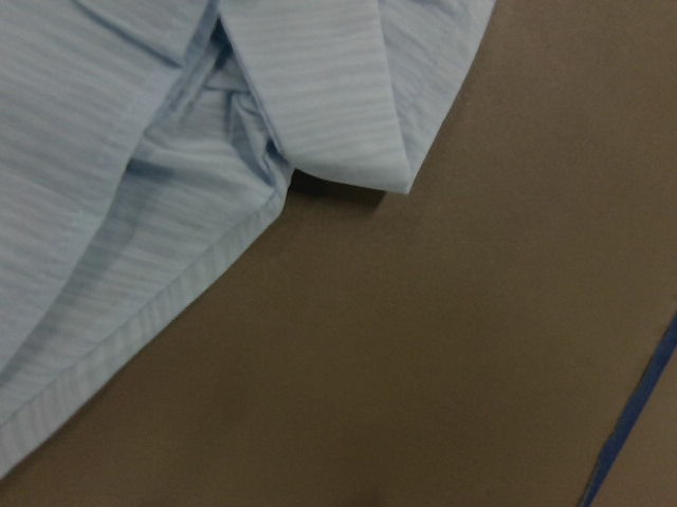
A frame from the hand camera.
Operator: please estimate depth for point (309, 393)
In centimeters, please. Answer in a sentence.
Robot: From where the picture was taken, point (309, 393) is about 17.5 centimeters away.
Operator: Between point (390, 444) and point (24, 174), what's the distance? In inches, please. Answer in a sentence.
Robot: As the crow flies, point (390, 444) to point (24, 174) is 6.0 inches.
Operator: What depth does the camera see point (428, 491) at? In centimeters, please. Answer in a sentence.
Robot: In camera coordinates, point (428, 491) has a depth of 19.1 centimeters.
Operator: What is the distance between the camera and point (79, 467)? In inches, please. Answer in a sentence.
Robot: The distance from the camera to point (79, 467) is 6.1 inches.
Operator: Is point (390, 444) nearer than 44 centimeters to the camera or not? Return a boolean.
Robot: True
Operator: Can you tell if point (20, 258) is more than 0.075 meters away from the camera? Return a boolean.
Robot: True
